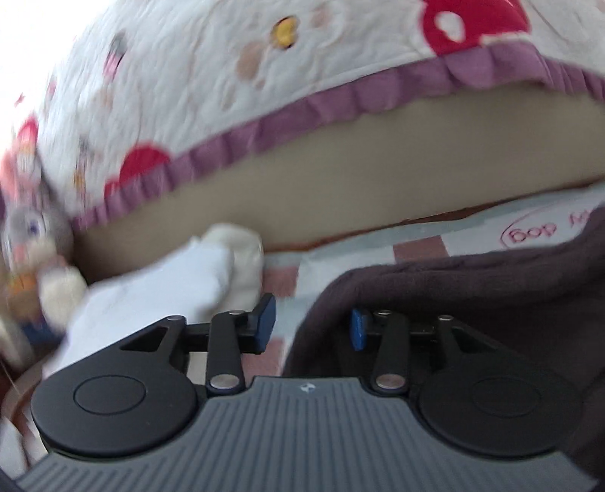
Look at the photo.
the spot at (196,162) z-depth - 16.5 in
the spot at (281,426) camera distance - 1.9 in
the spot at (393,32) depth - 11.0 in
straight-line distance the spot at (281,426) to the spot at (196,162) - 17.3 in
